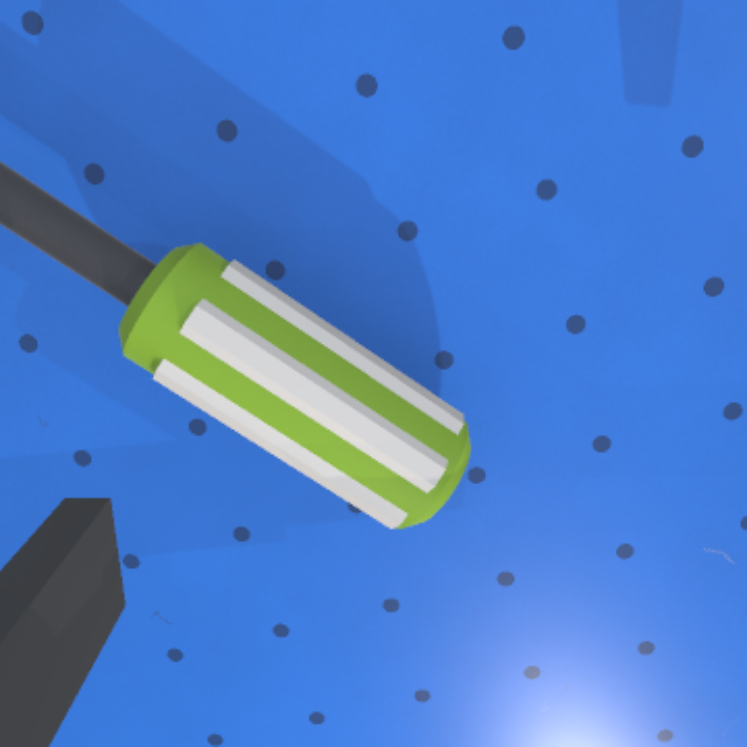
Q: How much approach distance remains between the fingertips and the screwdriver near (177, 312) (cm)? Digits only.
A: 1.7
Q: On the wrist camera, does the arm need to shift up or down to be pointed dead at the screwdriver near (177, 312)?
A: up
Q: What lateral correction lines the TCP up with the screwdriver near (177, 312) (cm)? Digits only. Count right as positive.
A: -4.4
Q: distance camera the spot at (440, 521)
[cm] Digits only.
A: 16.1
